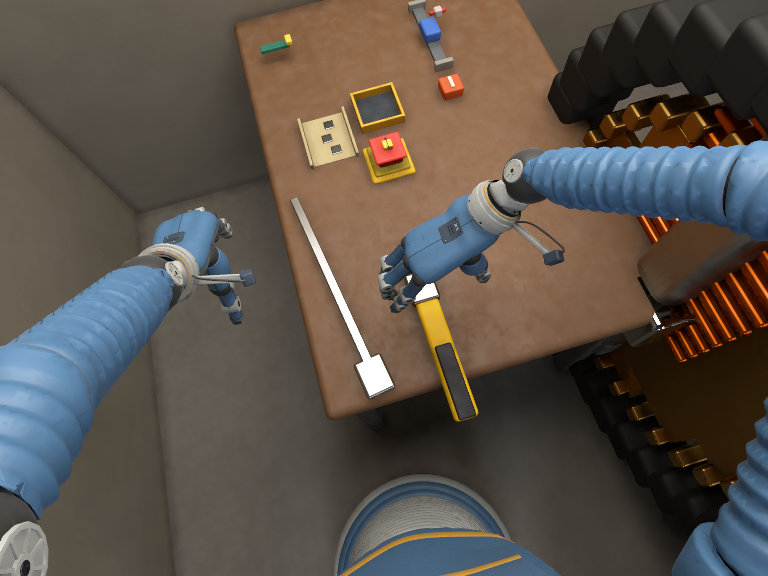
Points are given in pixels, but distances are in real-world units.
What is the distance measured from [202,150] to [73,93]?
49.4cm

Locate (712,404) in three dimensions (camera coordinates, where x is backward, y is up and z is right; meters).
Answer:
(-1.146, -0.279, 0.788)

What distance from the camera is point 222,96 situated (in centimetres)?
178.9

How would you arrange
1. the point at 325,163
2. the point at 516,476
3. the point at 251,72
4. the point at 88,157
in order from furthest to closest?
the point at 88,157 > the point at 516,476 > the point at 251,72 > the point at 325,163

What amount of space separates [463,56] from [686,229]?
840 millimetres

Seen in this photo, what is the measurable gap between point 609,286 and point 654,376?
15.97 inches

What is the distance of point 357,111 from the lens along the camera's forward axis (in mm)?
1346

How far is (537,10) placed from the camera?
1.845 m

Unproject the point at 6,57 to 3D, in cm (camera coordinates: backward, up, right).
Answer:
(-144.1, 69.5, -113.8)

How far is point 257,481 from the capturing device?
1782 mm

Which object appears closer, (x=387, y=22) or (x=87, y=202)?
(x=387, y=22)

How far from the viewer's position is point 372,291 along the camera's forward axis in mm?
1174

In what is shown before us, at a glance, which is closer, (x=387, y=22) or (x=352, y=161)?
(x=352, y=161)

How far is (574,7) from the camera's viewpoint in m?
1.883

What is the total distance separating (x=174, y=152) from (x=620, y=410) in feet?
6.401

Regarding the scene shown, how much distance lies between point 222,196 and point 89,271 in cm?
72.9

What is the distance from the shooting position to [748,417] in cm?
104.1

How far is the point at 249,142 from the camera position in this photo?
6.696ft

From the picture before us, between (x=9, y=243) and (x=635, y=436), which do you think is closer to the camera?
(x=9, y=243)

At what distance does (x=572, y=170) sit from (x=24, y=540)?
0.632 metres

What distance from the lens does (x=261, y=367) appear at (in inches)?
76.48

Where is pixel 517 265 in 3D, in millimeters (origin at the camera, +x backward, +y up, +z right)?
(-1176, 55, 329)

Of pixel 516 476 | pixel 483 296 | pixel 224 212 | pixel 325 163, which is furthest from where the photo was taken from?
pixel 224 212
